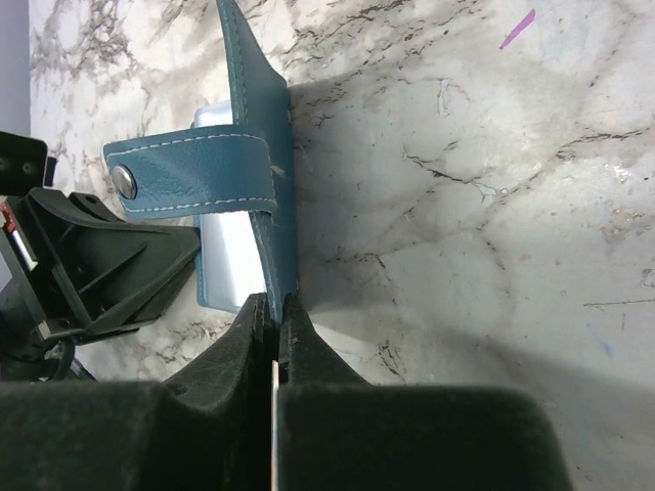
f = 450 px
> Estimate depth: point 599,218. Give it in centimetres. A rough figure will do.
12 centimetres or so.
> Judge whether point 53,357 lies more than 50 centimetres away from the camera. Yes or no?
no
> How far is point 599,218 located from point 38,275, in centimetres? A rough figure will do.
Estimated: 28 centimetres.
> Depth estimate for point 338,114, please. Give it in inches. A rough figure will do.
7 inches, roughly.
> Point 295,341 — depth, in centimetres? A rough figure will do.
Somewhere near 10 centimetres.
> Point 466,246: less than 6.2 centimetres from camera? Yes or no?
no
